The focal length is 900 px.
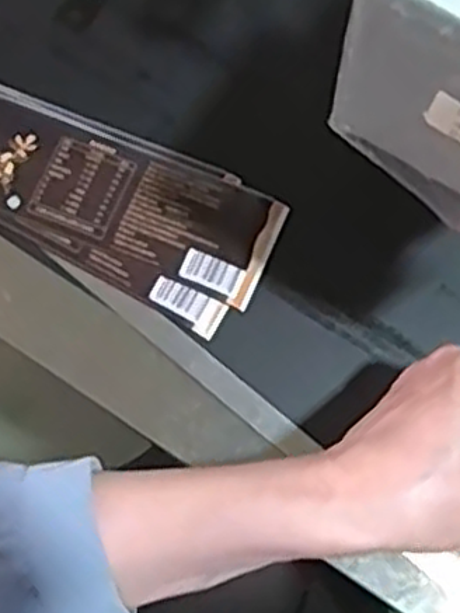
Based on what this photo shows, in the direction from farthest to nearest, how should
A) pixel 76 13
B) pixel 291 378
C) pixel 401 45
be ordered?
pixel 76 13
pixel 291 378
pixel 401 45

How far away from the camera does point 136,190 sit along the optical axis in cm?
49.6

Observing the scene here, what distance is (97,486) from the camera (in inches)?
14.47

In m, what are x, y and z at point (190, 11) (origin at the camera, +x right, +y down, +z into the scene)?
(-0.023, -0.170, 0.529)

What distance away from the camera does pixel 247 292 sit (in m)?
0.48

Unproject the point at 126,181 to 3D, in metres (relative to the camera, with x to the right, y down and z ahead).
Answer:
(-0.057, -0.068, 0.499)

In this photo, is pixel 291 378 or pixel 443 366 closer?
pixel 443 366

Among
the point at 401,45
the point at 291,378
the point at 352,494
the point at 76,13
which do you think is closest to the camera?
the point at 401,45

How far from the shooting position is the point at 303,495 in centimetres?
35.1

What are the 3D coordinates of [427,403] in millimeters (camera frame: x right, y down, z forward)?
(80, 39, 369)

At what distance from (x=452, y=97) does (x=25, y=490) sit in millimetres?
225

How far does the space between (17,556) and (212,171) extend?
243mm

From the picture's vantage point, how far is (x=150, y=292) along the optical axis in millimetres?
484

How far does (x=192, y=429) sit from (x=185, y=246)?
0.10m

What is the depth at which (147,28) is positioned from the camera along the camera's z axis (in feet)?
1.76

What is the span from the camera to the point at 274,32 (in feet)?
1.70

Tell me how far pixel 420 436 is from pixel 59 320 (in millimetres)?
219

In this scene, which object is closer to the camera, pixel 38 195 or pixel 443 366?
pixel 443 366

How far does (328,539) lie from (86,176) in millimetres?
253

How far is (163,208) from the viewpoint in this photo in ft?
1.62

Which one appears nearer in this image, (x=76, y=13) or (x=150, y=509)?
(x=150, y=509)

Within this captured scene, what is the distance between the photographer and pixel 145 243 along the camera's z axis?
1.608 ft
